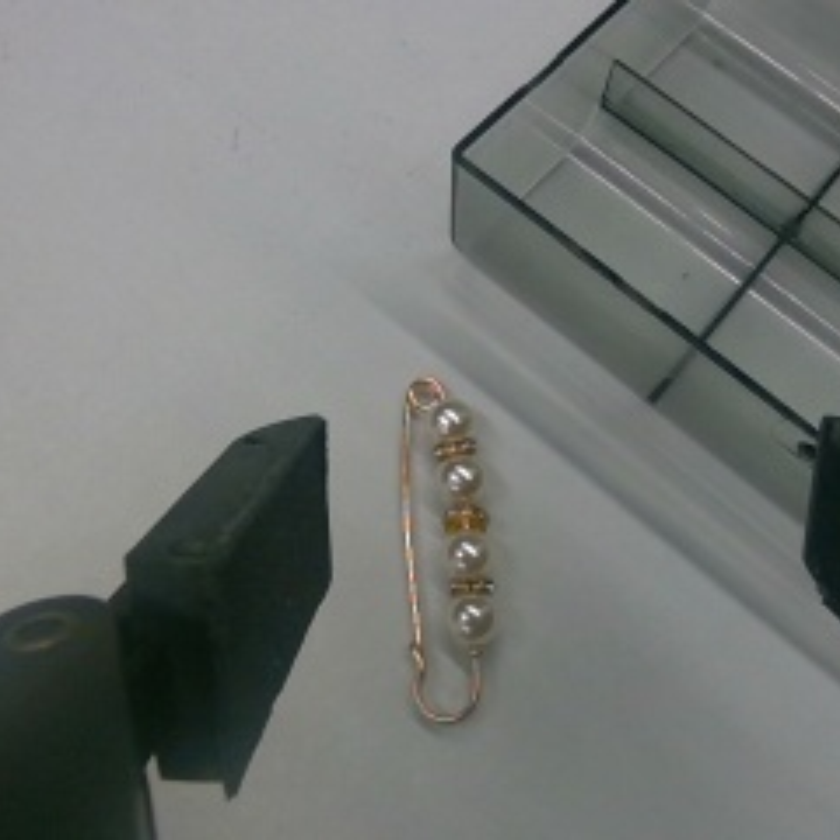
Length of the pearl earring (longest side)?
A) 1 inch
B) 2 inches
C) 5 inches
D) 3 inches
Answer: D
